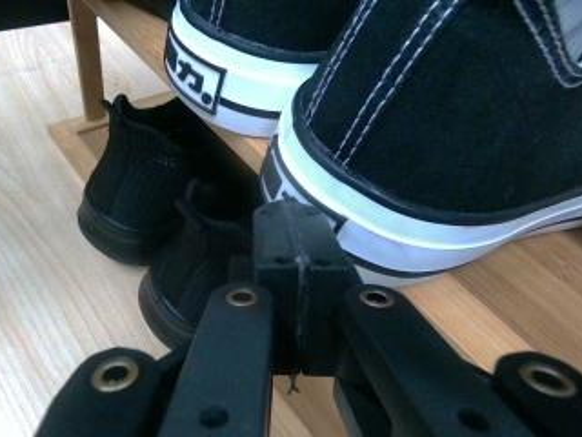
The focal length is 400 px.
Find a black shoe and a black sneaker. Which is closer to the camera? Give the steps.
Black shoe: at (186, 272), depth ≈ 23.0 cm
Black sneaker: at (451, 141), depth ≈ 10.9 cm
Comparison: 10.9 < 23.0
Answer: black sneaker
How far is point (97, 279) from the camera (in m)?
0.302
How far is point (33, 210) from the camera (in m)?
0.327
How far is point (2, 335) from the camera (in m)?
0.264
